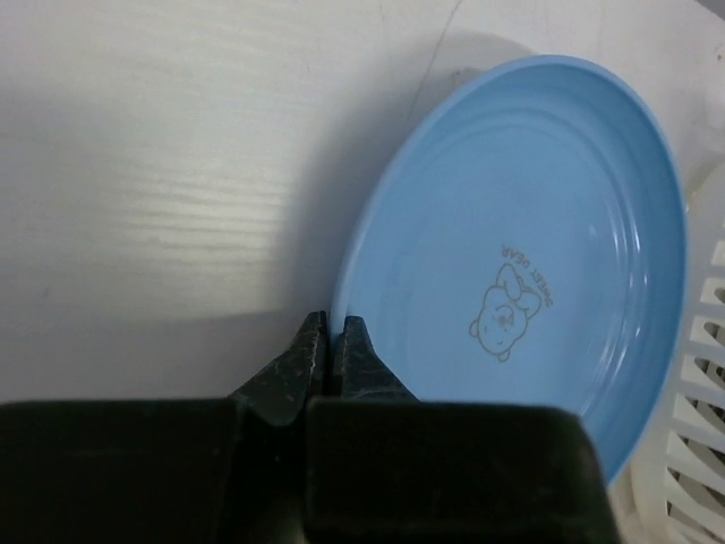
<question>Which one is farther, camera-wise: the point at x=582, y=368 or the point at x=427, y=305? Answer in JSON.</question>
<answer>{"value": "point at x=582, y=368"}</answer>
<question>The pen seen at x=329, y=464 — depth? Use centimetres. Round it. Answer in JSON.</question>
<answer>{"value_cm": null}</answer>
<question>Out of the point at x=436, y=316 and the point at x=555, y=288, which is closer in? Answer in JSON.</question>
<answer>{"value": "point at x=436, y=316"}</answer>
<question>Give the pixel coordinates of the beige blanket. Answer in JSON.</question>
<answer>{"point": null}</answer>
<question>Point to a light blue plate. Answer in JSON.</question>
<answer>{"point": [532, 261]}</answer>
